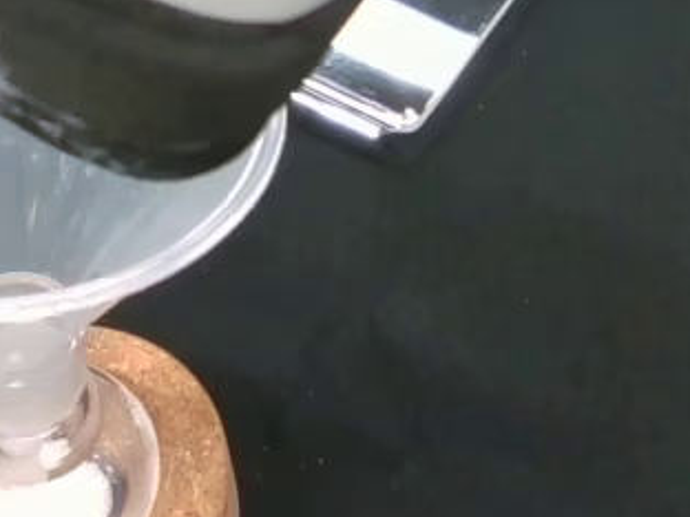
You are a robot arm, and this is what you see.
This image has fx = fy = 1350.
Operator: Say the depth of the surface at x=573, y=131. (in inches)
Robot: Roughly 15.3 in.
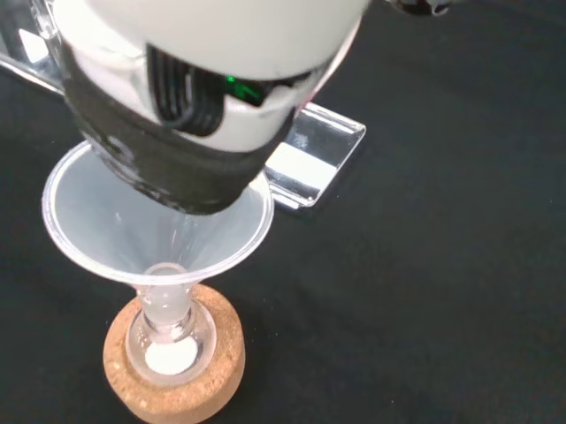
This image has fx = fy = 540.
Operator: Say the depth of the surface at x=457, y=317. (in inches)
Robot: Roughly 13.9 in.
